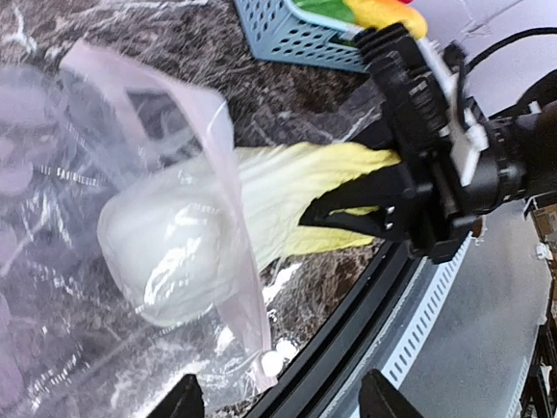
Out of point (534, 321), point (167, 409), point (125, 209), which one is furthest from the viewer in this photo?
point (534, 321)

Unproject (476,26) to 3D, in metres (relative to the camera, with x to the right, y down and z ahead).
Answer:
(0.414, -0.380, 0.530)

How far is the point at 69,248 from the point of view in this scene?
0.600 feet

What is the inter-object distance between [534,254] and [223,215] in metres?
0.791

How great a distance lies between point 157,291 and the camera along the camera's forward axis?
134mm

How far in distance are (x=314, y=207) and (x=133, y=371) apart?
16.3cm

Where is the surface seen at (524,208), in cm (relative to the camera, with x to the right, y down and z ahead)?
(58.2, -0.3, 63.1)

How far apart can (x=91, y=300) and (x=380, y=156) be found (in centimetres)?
20.1

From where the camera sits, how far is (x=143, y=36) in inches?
10.17

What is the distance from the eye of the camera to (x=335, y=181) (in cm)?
18.0

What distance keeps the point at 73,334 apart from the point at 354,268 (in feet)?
0.814

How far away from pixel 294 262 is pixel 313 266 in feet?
0.063

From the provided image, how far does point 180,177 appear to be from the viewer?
148mm

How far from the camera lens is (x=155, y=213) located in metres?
0.134

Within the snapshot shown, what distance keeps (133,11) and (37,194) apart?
7.87 inches

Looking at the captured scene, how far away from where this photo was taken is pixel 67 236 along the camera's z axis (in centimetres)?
18.4

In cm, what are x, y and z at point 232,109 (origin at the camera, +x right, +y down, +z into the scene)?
(-4.1, -9.0, 28.6)

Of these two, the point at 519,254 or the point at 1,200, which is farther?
the point at 519,254

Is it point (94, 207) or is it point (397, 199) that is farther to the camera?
point (94, 207)

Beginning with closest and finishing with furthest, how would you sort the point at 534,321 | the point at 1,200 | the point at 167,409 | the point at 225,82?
the point at 167,409, the point at 1,200, the point at 225,82, the point at 534,321

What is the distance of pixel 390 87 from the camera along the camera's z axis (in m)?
0.113

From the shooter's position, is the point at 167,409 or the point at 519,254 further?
the point at 519,254

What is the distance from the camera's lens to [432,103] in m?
0.119
